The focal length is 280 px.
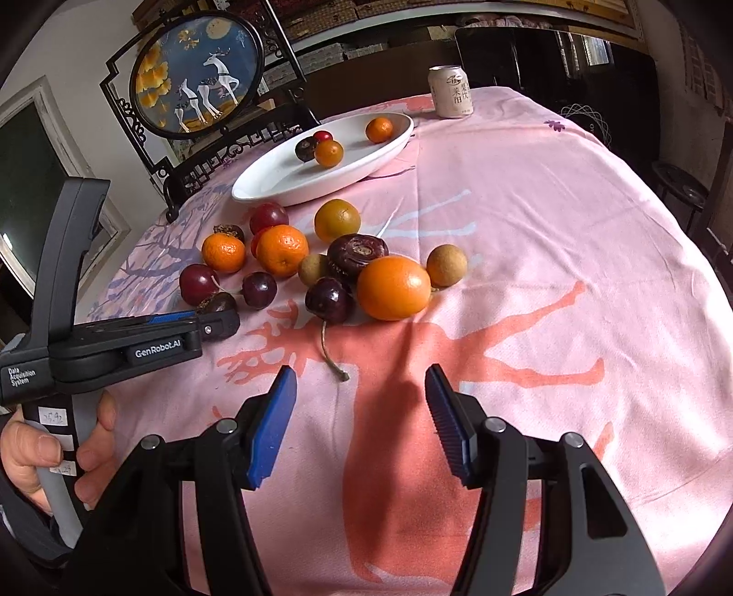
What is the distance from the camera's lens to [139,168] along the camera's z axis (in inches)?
40.56

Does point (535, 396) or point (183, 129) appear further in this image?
point (183, 129)

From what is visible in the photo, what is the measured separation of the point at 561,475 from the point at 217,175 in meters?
0.745

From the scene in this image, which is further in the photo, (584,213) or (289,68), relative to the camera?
(289,68)

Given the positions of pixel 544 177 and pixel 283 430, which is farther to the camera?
pixel 544 177

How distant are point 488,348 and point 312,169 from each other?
0.326 meters

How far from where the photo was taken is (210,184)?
543 millimetres

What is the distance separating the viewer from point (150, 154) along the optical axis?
41.17 inches

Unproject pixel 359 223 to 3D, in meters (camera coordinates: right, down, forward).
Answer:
(-0.003, -0.060, 0.217)

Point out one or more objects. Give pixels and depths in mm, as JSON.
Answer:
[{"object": "tablecloth", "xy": [527, 239], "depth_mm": 166}]

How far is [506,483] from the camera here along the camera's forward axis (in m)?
0.050

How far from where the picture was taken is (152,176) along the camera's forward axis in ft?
3.647

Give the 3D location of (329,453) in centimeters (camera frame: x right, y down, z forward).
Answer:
(-1.6, 7.4, 12.1)

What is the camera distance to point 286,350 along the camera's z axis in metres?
0.173

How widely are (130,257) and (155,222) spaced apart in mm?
132

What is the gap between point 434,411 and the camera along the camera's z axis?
0.103 metres

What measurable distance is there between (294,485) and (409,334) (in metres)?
0.101

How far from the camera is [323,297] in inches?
6.15
